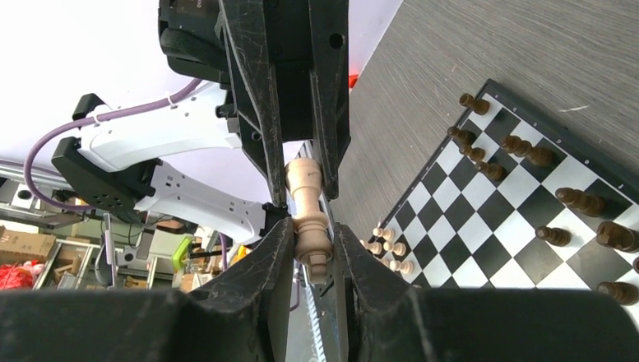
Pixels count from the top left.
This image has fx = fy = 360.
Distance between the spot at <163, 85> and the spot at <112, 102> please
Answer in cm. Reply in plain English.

Just about 11.7 centimeters.

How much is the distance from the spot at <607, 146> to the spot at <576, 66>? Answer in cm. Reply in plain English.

Somewhere around 8.8 centimeters.

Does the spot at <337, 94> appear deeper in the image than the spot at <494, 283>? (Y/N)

N

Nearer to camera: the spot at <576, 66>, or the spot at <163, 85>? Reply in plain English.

The spot at <576, 66>.

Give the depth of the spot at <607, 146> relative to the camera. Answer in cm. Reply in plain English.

28.8 centimeters or so.

